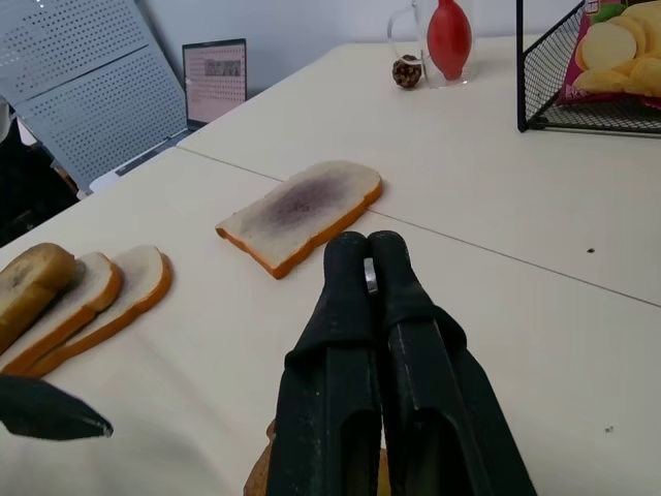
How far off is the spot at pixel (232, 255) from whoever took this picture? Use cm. 36.2 cm
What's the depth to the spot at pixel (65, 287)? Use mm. 362 mm
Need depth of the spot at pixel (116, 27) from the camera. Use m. 1.346 m
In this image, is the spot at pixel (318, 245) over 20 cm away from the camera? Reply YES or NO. YES
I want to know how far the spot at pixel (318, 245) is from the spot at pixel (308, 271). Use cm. 2.8 cm
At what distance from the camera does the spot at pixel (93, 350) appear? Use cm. 32.6 cm
